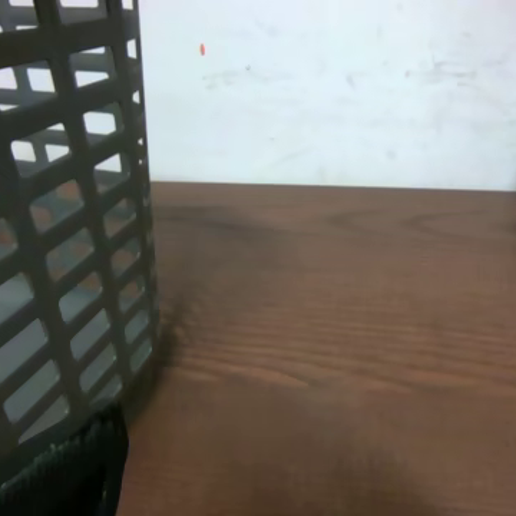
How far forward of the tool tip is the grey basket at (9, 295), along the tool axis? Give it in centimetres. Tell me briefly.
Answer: It's 7.2 cm.
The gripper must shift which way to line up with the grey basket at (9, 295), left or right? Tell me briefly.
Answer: Left, I think.
